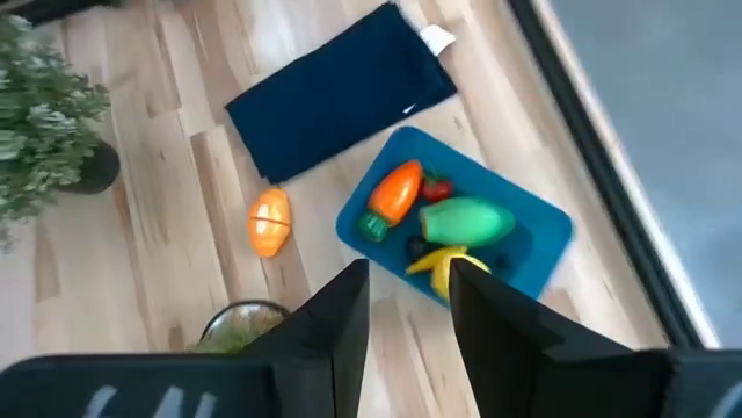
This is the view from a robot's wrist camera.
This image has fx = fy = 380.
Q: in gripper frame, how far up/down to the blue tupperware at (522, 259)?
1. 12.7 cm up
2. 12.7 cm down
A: 2
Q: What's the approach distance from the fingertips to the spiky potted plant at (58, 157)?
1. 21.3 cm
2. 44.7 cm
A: 1
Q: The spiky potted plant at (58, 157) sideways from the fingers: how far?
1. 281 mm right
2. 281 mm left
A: 2
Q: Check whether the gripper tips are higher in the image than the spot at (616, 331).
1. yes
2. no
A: 1
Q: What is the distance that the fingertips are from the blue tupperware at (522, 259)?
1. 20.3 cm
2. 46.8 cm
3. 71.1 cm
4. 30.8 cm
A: 4
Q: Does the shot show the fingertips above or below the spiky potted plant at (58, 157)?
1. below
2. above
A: 1
